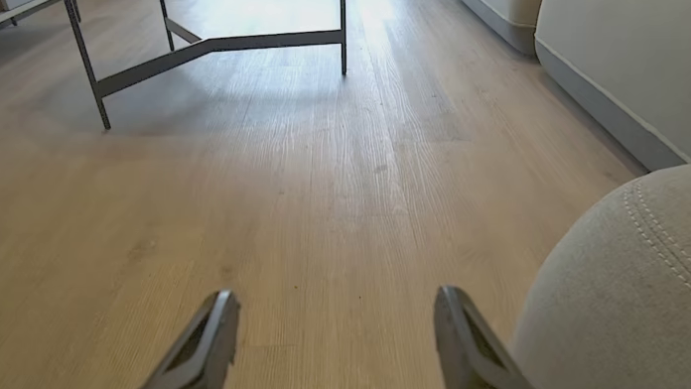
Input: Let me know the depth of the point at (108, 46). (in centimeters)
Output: Somewhere near 180.1 centimeters.
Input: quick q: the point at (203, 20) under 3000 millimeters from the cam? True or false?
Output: true
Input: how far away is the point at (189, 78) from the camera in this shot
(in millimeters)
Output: Looks like 1477 millimeters.
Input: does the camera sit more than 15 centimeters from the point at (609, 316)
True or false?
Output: true
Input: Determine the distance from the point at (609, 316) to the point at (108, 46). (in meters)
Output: Somewhere around 1.944 meters.
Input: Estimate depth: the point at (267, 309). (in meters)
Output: 0.673 meters or so.
